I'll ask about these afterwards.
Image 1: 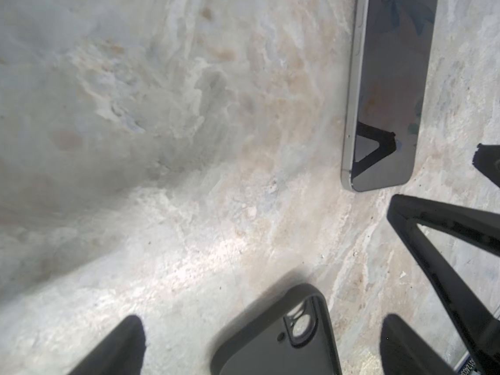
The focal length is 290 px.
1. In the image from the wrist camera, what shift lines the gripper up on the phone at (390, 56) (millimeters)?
right: 83, up: 61
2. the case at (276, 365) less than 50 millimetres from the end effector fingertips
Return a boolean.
False
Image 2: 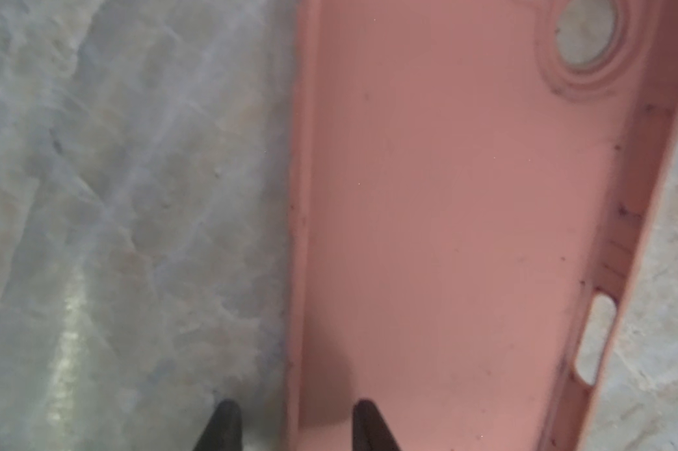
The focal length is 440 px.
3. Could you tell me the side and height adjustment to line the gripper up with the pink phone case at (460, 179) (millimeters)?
right: 36, up: 46
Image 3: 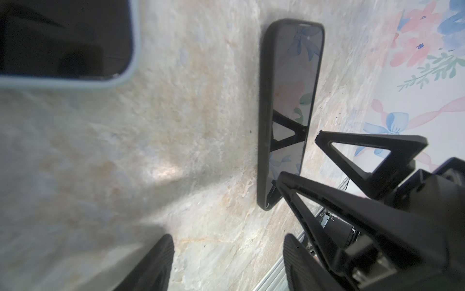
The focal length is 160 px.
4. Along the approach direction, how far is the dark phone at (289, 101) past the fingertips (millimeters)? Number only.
73
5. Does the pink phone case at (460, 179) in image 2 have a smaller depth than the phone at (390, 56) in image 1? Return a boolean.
True
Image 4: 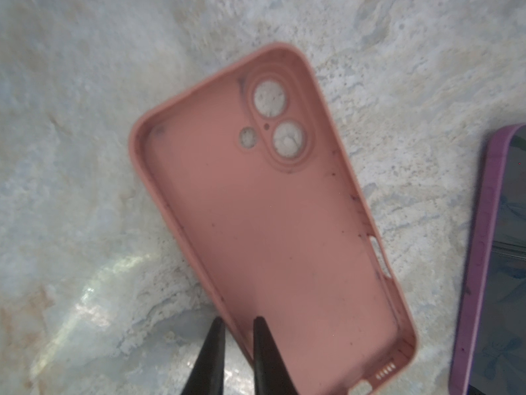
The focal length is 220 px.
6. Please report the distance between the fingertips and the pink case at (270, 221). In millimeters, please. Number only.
45
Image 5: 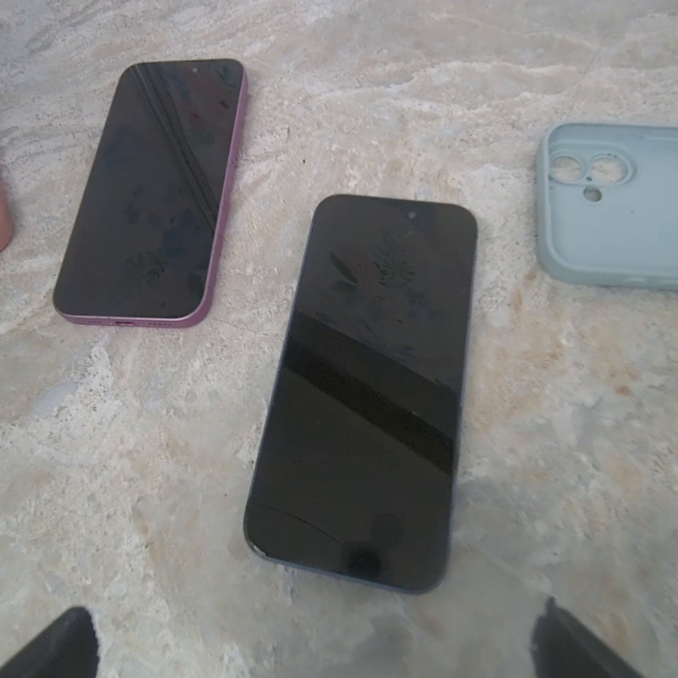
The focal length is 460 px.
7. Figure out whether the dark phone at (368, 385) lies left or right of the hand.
right
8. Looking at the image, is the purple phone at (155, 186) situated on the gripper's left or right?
left
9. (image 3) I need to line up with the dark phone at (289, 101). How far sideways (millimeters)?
right: 52
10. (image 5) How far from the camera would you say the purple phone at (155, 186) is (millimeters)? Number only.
224
